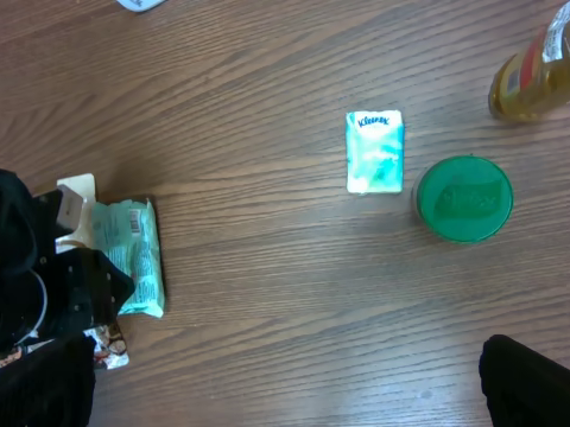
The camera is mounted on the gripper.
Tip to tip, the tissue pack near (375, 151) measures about 7.4 centimetres.
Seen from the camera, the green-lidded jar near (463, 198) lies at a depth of 28.3 centimetres.
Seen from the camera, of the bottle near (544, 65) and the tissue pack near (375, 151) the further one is the tissue pack.
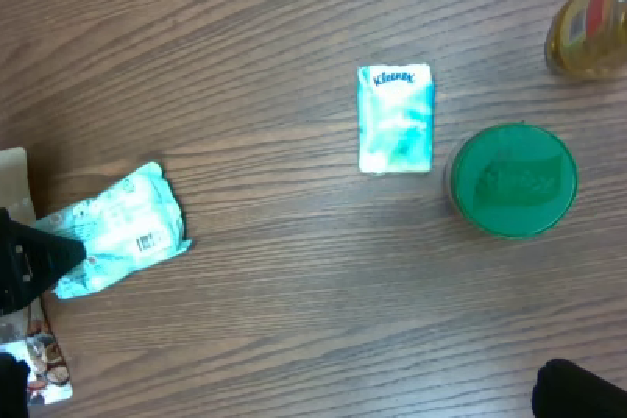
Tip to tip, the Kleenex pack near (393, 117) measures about 7.4 centimetres.
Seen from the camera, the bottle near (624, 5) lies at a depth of 23.5 centimetres.
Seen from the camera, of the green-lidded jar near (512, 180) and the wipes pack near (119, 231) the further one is the wipes pack.
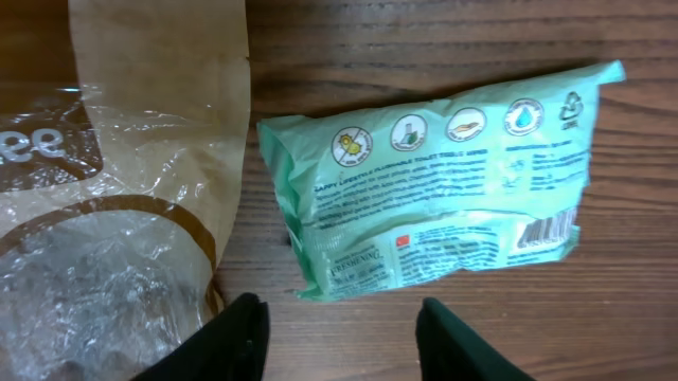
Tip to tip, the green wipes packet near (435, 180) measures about 11.1 centimetres.
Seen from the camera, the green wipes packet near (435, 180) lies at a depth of 11.9 centimetres.
